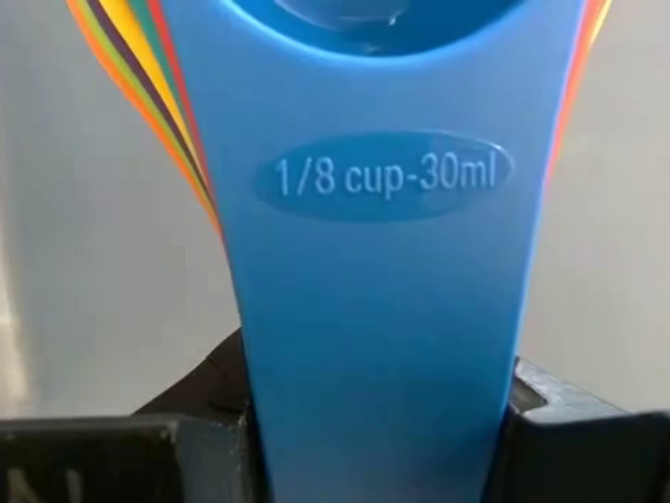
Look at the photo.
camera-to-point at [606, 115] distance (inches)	7
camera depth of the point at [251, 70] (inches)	2
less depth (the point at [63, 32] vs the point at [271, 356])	point at [271, 356]
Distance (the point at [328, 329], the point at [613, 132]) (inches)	7
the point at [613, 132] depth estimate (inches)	7
